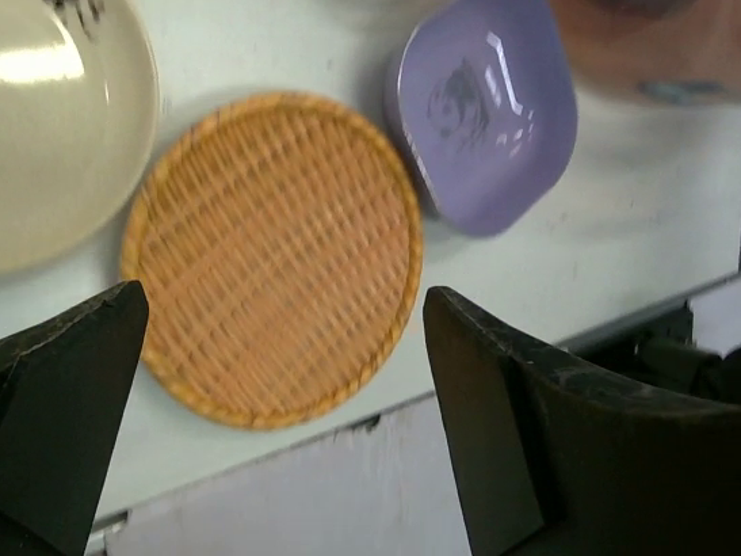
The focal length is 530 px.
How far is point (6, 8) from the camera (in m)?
0.22
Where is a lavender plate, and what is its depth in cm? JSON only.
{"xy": [478, 98], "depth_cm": 36.1}
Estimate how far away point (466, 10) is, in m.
0.33
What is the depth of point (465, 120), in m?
0.36
